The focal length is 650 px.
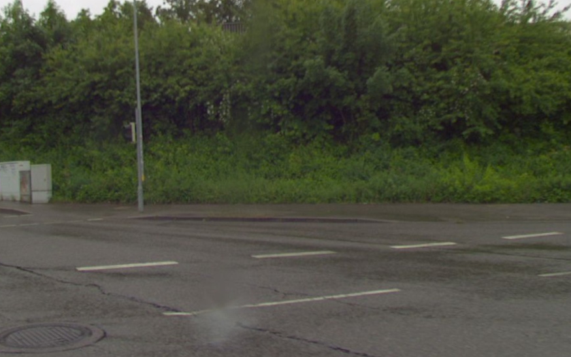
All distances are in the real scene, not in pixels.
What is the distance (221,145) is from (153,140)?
325cm

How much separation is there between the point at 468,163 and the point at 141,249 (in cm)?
1369

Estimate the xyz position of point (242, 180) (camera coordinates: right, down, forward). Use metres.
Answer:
(-1.58, 0.08, 23.51)

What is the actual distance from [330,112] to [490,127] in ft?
20.2

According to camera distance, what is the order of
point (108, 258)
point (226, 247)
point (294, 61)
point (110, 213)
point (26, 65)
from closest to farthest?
point (108, 258), point (226, 247), point (110, 213), point (294, 61), point (26, 65)

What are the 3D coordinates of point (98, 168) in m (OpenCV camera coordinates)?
(-7.57, -0.40, 25.72)

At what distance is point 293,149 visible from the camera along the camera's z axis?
25.7m

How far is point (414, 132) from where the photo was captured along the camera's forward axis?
25.3 metres

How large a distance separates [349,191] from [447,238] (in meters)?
8.52

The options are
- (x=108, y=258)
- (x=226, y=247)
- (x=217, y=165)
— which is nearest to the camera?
(x=108, y=258)

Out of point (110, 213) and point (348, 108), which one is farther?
point (348, 108)

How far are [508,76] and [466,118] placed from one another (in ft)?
6.97

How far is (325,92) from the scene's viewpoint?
84.9 ft

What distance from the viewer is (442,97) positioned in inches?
1017

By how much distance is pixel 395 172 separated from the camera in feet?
73.0

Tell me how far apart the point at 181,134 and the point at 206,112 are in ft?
7.50

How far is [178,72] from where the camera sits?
27260 millimetres

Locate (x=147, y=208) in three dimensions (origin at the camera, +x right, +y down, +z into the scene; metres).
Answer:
(-4.82, 1.00, 22.38)

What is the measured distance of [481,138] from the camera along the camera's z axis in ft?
88.5

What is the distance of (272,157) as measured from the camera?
24.9 metres

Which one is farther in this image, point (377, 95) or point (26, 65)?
point (26, 65)

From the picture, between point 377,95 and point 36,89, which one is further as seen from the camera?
point 36,89

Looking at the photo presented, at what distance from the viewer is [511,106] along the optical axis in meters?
26.8
